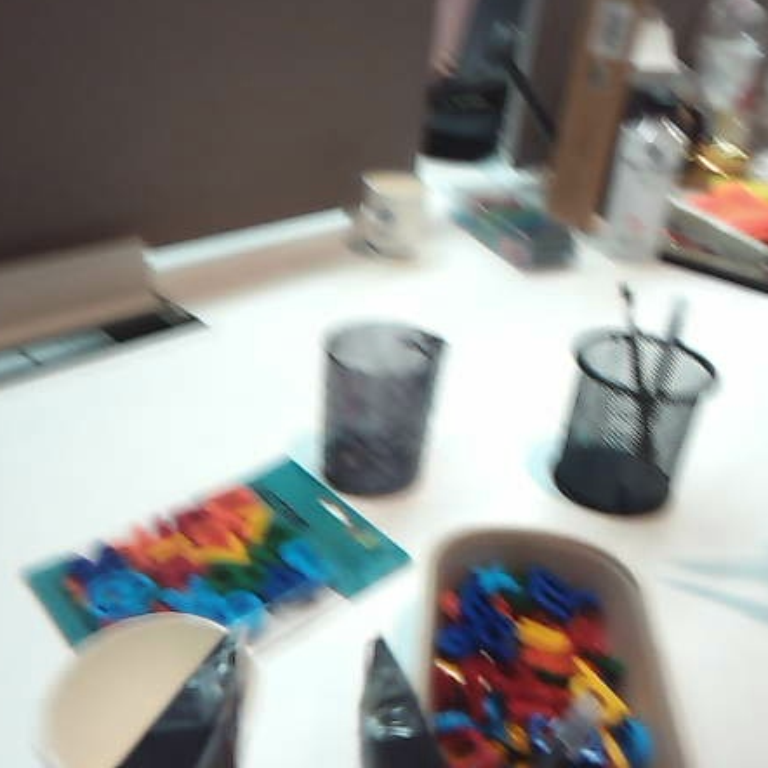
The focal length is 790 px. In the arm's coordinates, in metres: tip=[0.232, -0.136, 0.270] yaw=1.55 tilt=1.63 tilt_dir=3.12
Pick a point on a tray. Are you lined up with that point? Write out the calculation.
Tray: at (626, 586)
Spot straight below the gripper: below the picture
Error right in the picture ≈ 0.133 m
Error up in the picture ≈ 0.245 m
Picture right, in the arm's axes = (cos(yaw), sin(yaw)) = (cos(1.55), sin(1.55)) = (0.021, 1.000)
Picture up, in the arm's axes = (-sin(yaw), cos(yaw)) = (-1.000, 0.021)
Move = error right * picture right + error up * picture up = 0.133 * (0.021, 1.000) + 0.245 * (-1.000, 0.021) = (-0.242, 0.138) m
Goal = tip + move = (0.232, -0.136) + (-0.242, 0.138) = (-0.010, 0.002) m
Distance to move = sqrt((-0.242)^2 + 0.138^2) = 0.279 m
Lined up (within 0.02 m)? 0.279 >= 0.02, so no
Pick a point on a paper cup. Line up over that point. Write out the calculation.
Paper cup: at (131, 699)
Spot straight below the gripper: below the picture
Error right in the picture ≈ -0.090 m
Error up in the picture ≈ 0.154 m
Picture right, in the arm's axes = (cos(yaw), sin(yaw)) = (cos(1.55), sin(1.55)) = (0.021, 1.000)
Picture up, in the arm's axes = (-sin(yaw), cos(yaw)) = (-1.000, 0.021)
Move = error right * picture right + error up * picture up = -0.090 * (0.021, 1.000) + 0.154 * (-1.000, 0.021) = (-0.156, -0.087) m
Goal = tip + move = (0.232, -0.136) + (-0.156, -0.087) = (0.076, -0.223) m
Distance to move = sqrt((-0.156)^2 + (-0.087)^2) = 0.179 m
Already lined up (within 0.02 m)? 0.179 >= 0.02, so no
